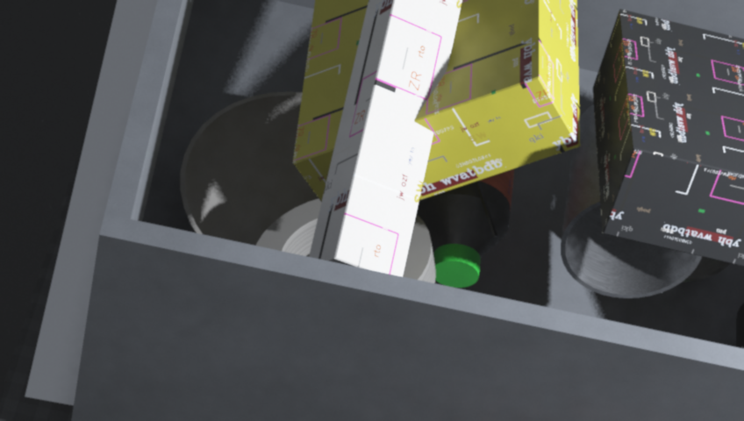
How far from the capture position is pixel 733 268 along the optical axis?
1344 millimetres

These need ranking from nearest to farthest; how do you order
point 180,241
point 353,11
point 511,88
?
point 180,241, point 511,88, point 353,11

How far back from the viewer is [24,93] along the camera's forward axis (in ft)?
7.294

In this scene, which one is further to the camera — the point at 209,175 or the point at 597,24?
the point at 597,24

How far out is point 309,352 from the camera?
1.060 meters

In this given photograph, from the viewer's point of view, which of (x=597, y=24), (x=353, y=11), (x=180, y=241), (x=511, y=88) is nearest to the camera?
(x=180, y=241)

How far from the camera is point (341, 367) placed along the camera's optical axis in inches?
42.05

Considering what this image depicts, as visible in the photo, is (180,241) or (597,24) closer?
(180,241)

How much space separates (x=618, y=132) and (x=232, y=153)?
286mm

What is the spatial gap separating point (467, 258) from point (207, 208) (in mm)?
182

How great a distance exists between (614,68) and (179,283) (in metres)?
0.332

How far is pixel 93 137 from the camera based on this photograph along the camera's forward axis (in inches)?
51.30

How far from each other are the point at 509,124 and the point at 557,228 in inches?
9.51

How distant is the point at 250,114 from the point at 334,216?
226 mm

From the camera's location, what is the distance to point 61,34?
228.5cm

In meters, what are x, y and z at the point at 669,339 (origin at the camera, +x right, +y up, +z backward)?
(0.159, -0.069, -1.027)

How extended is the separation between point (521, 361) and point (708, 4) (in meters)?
0.418

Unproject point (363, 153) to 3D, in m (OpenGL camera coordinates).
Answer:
(-0.005, 0.033, -1.089)

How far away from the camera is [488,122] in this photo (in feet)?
3.627

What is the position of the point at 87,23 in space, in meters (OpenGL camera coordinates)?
(-0.342, 0.225, -2.303)

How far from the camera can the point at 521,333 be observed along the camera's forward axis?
1021 millimetres

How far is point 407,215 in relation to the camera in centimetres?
109.4
